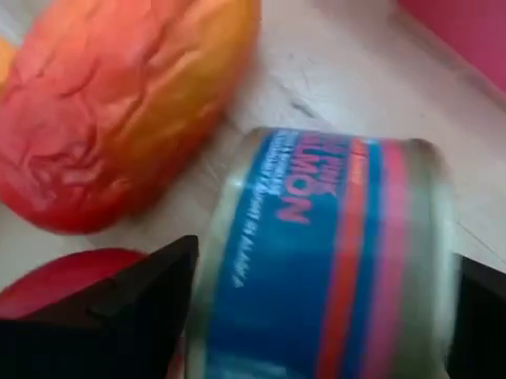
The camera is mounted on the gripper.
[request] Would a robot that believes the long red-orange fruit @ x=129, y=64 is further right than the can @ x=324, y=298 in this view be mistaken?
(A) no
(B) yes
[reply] (B)
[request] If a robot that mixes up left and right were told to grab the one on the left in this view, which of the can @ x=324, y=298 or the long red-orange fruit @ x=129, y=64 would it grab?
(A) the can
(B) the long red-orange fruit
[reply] (A)
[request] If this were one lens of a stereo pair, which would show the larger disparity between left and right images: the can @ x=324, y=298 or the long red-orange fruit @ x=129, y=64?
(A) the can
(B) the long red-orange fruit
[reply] (A)
